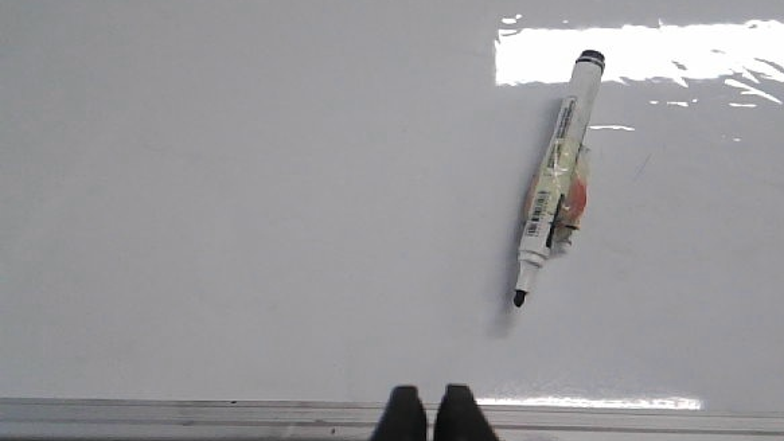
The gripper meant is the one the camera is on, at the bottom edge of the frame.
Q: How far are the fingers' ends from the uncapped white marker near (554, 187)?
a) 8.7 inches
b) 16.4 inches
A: a)
